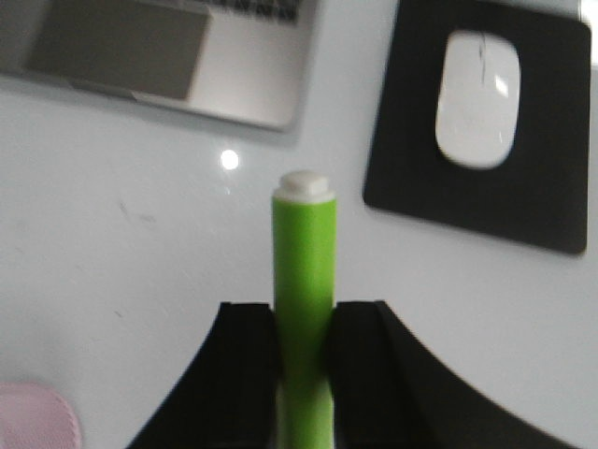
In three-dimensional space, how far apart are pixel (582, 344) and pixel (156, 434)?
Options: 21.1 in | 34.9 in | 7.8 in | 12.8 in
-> 12.8 in
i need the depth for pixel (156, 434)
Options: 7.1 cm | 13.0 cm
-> 7.1 cm
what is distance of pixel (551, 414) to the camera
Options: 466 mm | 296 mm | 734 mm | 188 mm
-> 296 mm
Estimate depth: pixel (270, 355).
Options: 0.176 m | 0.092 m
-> 0.092 m
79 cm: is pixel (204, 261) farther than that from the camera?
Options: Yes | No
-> No
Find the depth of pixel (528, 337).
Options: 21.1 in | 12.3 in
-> 12.3 in
